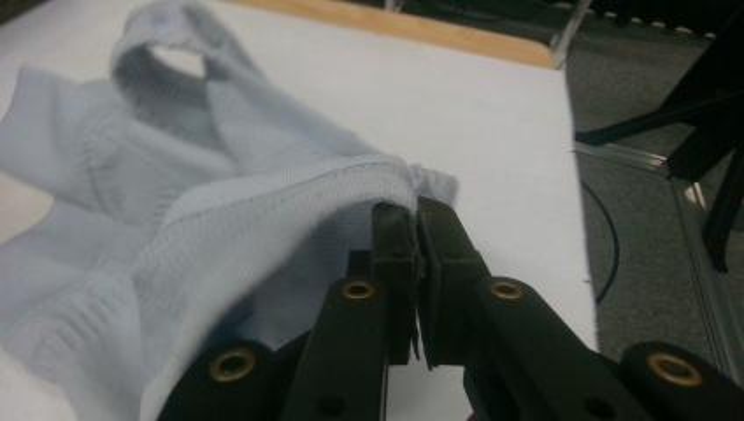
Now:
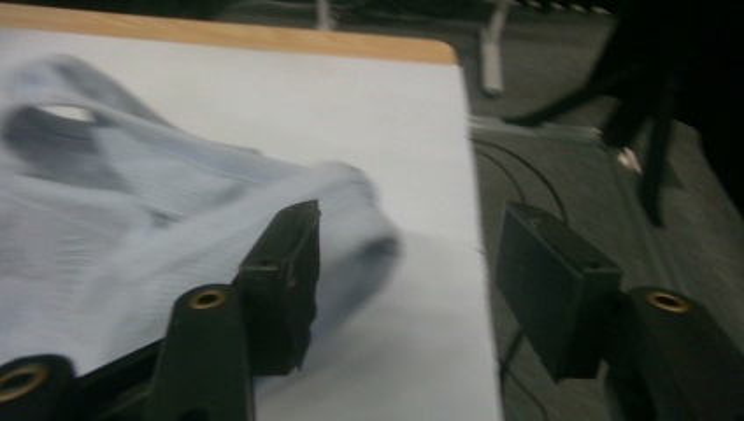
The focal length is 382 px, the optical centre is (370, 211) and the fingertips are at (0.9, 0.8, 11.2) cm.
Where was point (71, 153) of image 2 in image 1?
[176, 103]
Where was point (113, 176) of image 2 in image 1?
[218, 136]
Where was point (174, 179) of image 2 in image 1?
[277, 150]
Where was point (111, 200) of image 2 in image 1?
[214, 163]
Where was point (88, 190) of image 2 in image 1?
[192, 147]
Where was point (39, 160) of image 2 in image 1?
[143, 104]
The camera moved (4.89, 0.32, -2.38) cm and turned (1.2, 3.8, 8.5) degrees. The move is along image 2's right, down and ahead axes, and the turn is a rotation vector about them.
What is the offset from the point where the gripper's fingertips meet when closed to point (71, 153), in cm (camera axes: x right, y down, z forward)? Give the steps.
Match in image 1: (176, 103)
Lens distortion: small
With the camera's turn undone = (176, 103) rotated by (-1.2, -3.8, -8.5) degrees = (130, 140)
Shift in x = 130 - 71 = 59 px
Pixels from centre = 130 - 370 = -240 px
Depth = (focal length * move right - pixels from centre * move ahead) / shift = (382 * 4.89 - (-240) * (-2.38)) / 59 = (1867.98 - 571.2) / 59 = 1296.78 / 59 = 22.0 cm
Right of the camera: about -17.4 cm
Down from the camera: about -3.4 cm
Offset = (right, down, depth) - fingertips = (-17.4, -3.4, 22.0) - (0.9, 0.8, 11.2) = (-18.3, -4.2, 10.8) cm
Would closing now pinch that exact spot? no
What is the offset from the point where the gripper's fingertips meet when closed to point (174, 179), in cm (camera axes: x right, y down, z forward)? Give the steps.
Match in image 1: (277, 150)
Lens distortion: small
With the camera's turn undone = (277, 150) rotated by (-1.2, -3.8, -8.5) degrees = (242, 174)
Shift in x = 242 - 174 = 68 px
Pixels from centre = 242 - 370 = -128 px
Depth = (focal length * move right - pixels from centre * move ahead) / shift = (382 * 4.89 - (-128) * (-2.38)) / 68 = (1867.98 - 304.64) / 68 = 1563.34 / 68 = 23.0 cm
Right of the camera = (x - centre x) * depth / focal length = (174 - 370) * 23.0 / 382 = -11.8 cm
Down from the camera = (y - centre y) * depth / focal length = (179 - 211) * 23.0 / 382 = -1.9 cm
Offset = (right, down, depth) - fingertips = (-11.8, -1.9, 23.0) - (0.9, 0.8, 11.2) = (-12.7, -2.7, 11.8) cm
Would closing now pinch that exact spot? no
